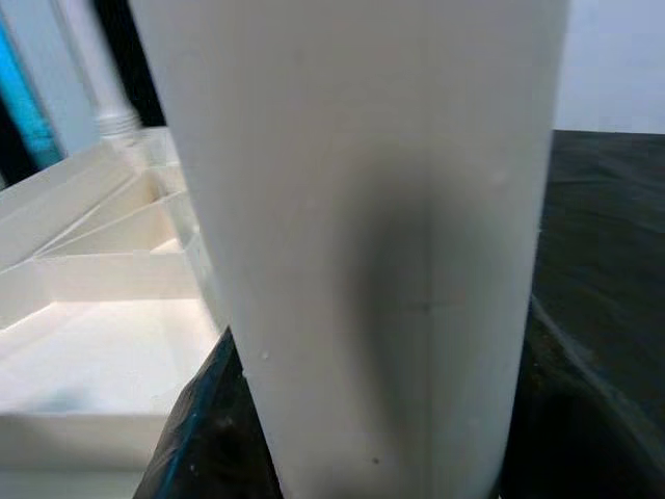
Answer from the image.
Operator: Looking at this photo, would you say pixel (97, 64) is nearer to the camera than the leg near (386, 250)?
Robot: no
